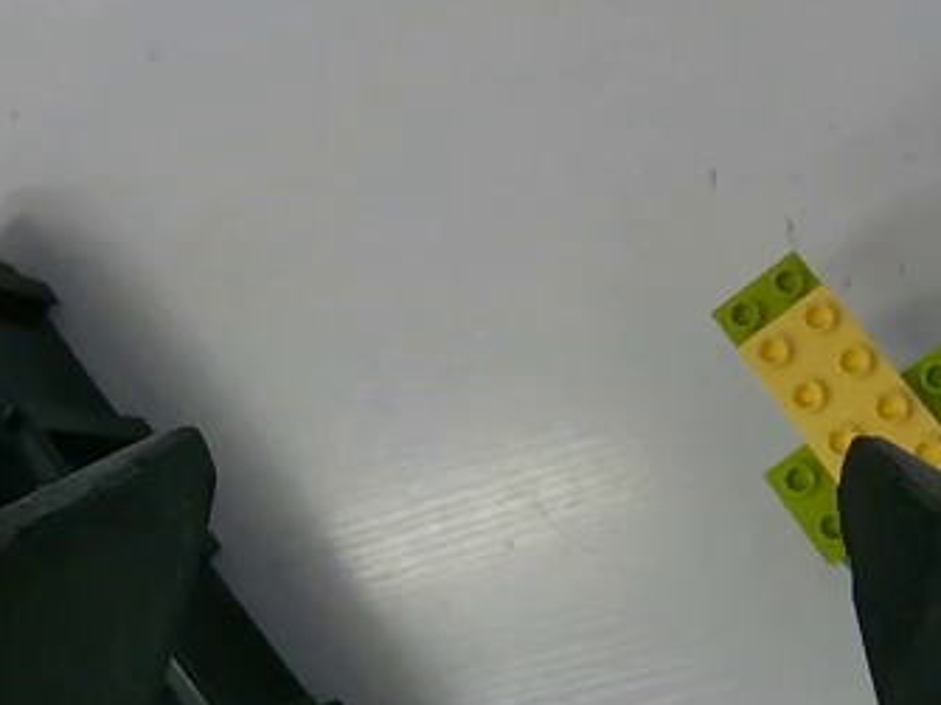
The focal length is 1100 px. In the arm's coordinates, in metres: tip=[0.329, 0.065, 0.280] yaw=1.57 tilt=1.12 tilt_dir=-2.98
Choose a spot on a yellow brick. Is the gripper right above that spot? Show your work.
Yellow brick: pixel (838, 389)
Where the gripper would land: (798, 531)
Gap right in the image ≈ 0.026 m
Gap up in the image ≈ 0.036 m
Image right, in the arm's axes = (cos(yaw), sin(yaw)) = (cos(1.57), sin(1.57)) = (0.001, 1.000)
Image up, in the arm's axes = (-sin(yaw), cos(yaw)) = (-1.000, 0.001)
Move = gap right × image right + gap up × image up = 0.026 × (0.001, 1.000) + 0.036 × (-1.000, 0.001) = (-0.036, 0.026) m
Target = tip + move = (0.329, 0.065) + (-0.036, 0.026) = (0.293, 0.091) m
Length of the move = √((-0.036)² + 0.026²) = 0.044 m
Lined up (within 0.02 m)? 0.044 ≥ 0.02, so no
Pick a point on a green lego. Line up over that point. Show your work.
Green lego: pixel (790, 276)
Where the gripper would land: (798, 531)
Gap right in the image ≈ 0.013 m
Gap up in the image ≈ 0.072 m
Image right, in the arm's axes = (cos(yaw), sin(yaw)) = (cos(1.57), sin(1.57)) = (0.001, 1.000)
Image up, in the arm's axes = (-sin(yaw), cos(yaw)) = (-1.000, 0.001)
Move = gap right × image right + gap up × image up = 0.013 × (0.001, 1.000) + 0.072 × (-1.000, 0.001) = (-0.072, 0.013) m
Target = tip + move = (0.329, 0.065) + (-0.072, 0.013) = (0.257, 0.078) m
Length of the move = √((-0.072)² + 0.013²) = 0.073 m
Already lined up (within 0.02 m)? 0.073 ≥ 0.02, so no
